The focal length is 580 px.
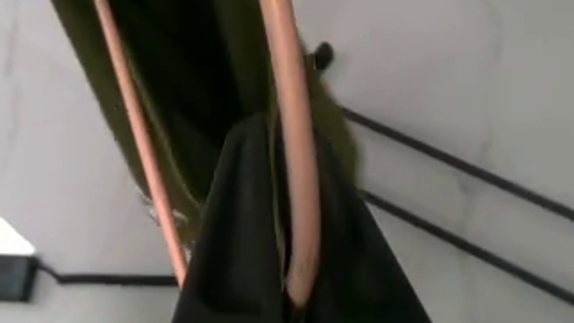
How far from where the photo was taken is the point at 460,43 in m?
1.295

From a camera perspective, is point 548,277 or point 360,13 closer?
point 548,277

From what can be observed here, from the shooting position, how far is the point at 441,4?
134.2cm

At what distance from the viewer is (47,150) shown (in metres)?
1.325

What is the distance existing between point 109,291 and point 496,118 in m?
0.867

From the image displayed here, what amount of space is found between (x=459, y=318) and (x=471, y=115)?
1.353 feet

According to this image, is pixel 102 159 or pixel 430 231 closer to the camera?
pixel 430 231

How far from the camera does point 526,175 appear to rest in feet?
3.798

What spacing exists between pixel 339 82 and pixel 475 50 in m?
0.295

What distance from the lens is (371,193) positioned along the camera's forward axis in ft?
3.877

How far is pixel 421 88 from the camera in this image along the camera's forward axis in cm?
126.3

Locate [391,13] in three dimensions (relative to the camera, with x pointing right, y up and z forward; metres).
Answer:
(0.236, 0.342, 1.353)

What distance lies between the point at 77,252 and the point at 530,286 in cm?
89.3

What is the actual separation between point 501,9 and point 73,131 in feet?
3.341

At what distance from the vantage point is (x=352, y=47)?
1330 mm

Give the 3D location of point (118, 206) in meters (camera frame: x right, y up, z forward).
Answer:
(-0.375, -0.098, 1.245)

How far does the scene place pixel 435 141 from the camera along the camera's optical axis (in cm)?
121.0

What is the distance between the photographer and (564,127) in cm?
118.6

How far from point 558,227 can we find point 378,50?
51.2 cm

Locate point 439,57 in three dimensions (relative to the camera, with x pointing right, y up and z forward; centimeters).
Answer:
(32.6, 22.6, 128.7)
